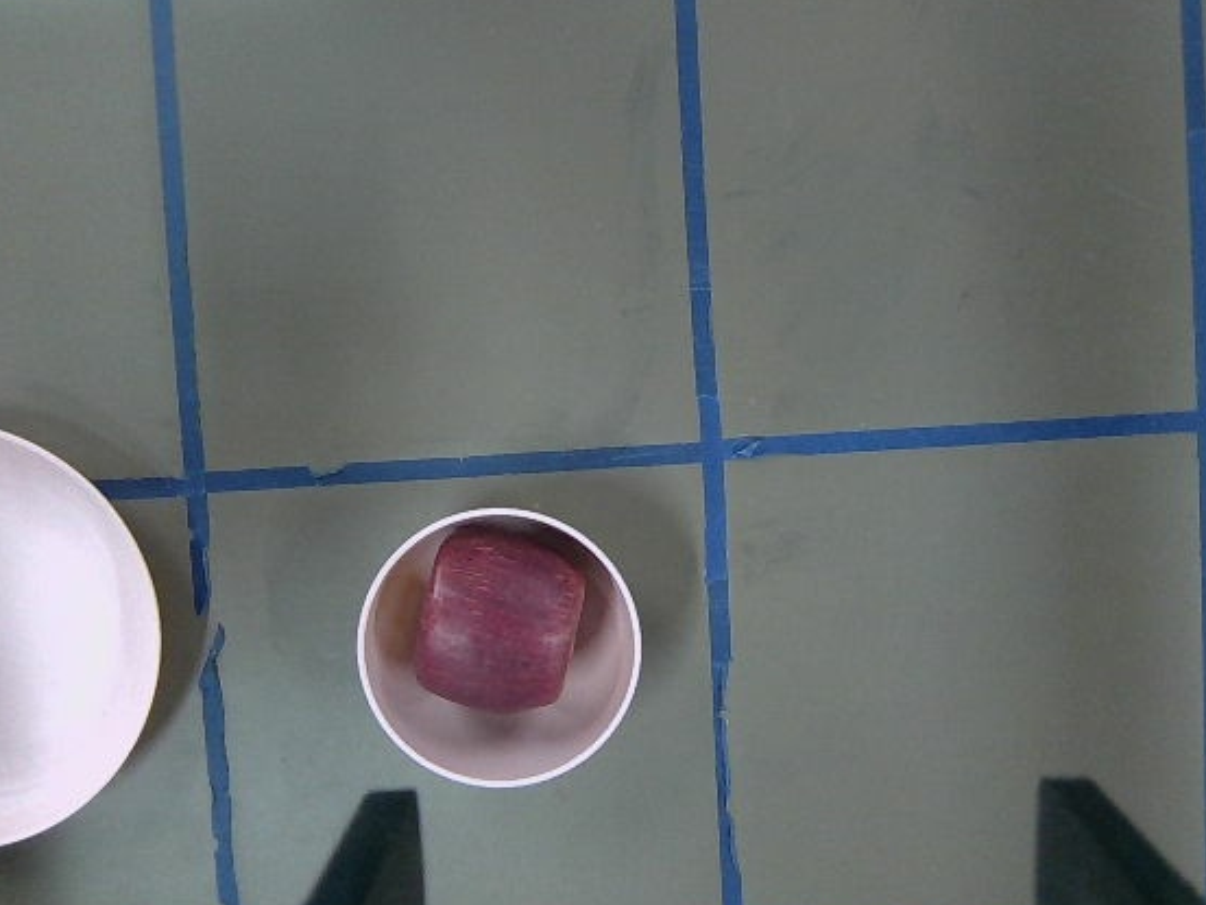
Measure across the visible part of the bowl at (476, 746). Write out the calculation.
True size ≈ 12.1 cm
Edges: (499, 509), (499, 786)
Apparent size = 786 − 509 = 277 px
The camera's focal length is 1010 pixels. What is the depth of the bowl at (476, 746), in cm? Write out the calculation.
Distance = focal length × true size ÷ apparent size = 1010 × 12.1 ÷ 277 = 44.1 cm
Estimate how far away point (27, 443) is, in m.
0.448
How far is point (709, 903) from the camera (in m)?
0.495
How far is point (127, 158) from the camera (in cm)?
46.9
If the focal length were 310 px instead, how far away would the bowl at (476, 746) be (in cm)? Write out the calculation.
Distance = focal length × true size ÷ apparent size = 310 × 12.1 ÷ 277 = 13.5 cm
